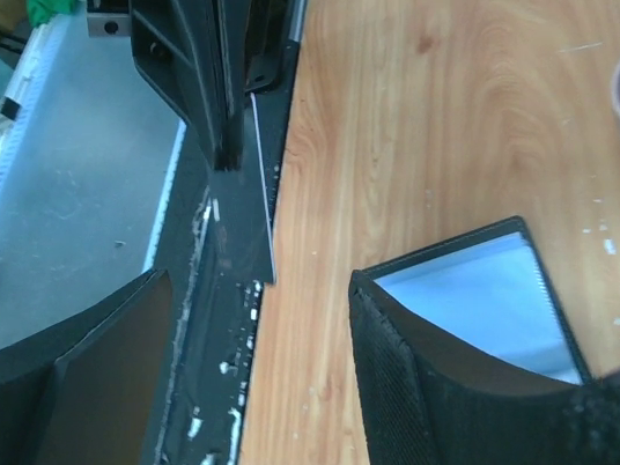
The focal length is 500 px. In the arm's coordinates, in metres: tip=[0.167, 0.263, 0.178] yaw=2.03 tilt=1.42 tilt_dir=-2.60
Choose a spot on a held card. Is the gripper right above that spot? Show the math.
Held card: pixel (263, 200)
Going straight down, the gripper lands at: (419, 382)
Error right in the image: about -0.010 m
Error up in the image: about 0.042 m
Image right, in the arm's axes = (cos(yaw), sin(yaw)) = (cos(2.03), sin(2.03)) = (-0.443, 0.896)
Image up, in the arm's axes = (-sin(yaw), cos(yaw)) = (-0.896, -0.443)
Move = error right * image right + error up * image up = -0.010 * (-0.443, 0.896) + 0.042 * (-0.896, -0.443) = (-0.033, -0.028) m
Goal = tip + move = (0.167, 0.263) + (-0.033, -0.028) = (0.134, 0.235) m
Distance to move = sqrt((-0.033)^2 + (-0.028)^2) = 0.043 m
Lined up (within 0.02 m)? 0.043 >= 0.02, so no
